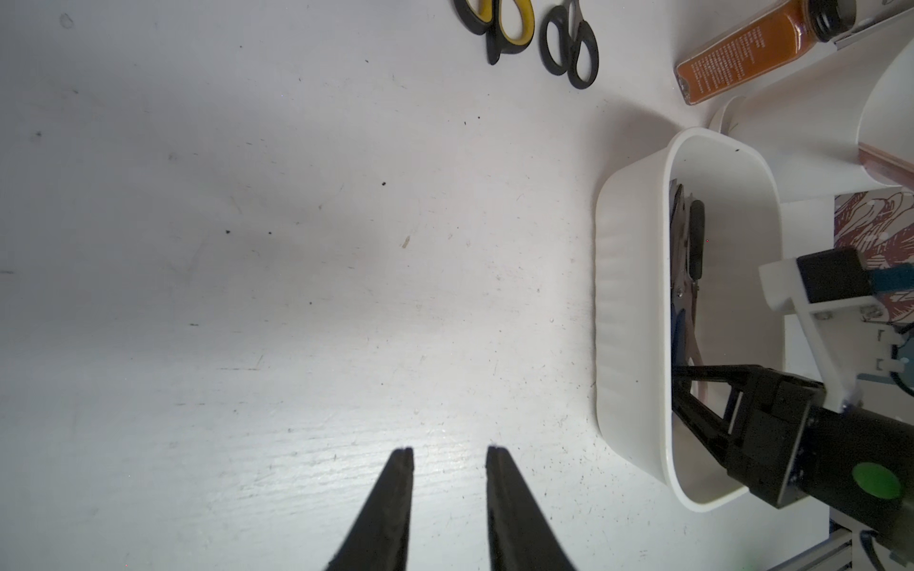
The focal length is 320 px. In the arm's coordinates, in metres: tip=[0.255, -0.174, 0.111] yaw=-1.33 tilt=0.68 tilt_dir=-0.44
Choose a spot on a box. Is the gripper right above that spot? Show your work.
Box: pixel (629, 306)
Where the gripper would land: (372, 379)
Error right in the image ~ 0.170 m
Error up in the image ~ 0.038 m
Image right, in the arm's axes = (cos(yaw), sin(yaw)) = (cos(-1.33), sin(-1.33)) = (0.238, -0.971)
Image up, in the arm's axes = (-sin(yaw), cos(yaw)) = (0.971, 0.238)
Move = error right * image right + error up * image up = 0.170 * (0.238, -0.971) + 0.038 * (0.971, 0.238) = (0.077, -0.156) m
Goal = tip + move = (0.255, -0.174) + (0.077, -0.156) = (0.332, -0.330) m
Distance to move = sqrt(0.077**2 + (-0.156)**2) = 0.174 m
Lined up (within 0.02 m)? 0.174 >= 0.02, so no
